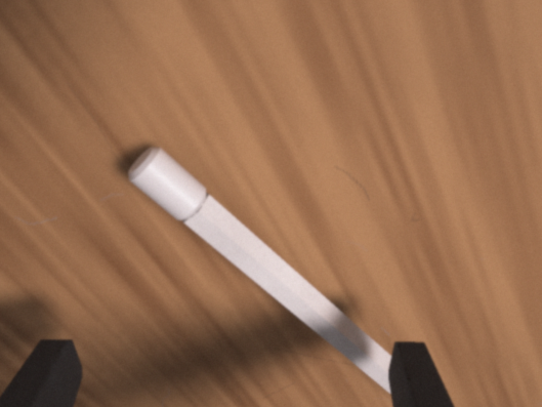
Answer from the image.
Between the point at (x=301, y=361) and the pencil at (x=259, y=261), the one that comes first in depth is the pencil at (x=259, y=261).
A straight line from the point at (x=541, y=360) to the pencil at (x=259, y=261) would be 9.1 centimetres long.
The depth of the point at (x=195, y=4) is 8.9 centimetres.
